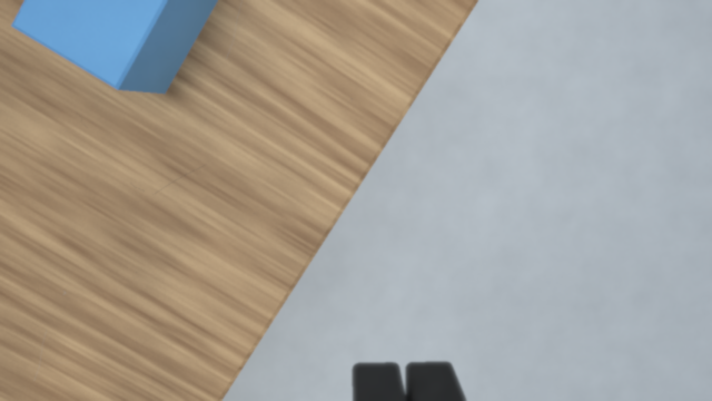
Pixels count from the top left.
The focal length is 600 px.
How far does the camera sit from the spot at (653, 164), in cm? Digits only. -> 97.8
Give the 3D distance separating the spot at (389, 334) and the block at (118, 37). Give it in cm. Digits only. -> 86.6
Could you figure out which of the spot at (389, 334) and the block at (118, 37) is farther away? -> spot at (389, 334)
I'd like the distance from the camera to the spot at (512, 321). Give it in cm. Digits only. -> 101.0
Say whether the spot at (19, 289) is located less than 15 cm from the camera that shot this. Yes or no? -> No.
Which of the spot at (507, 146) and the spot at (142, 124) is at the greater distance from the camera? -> spot at (507, 146)
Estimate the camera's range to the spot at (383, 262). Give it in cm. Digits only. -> 98.5
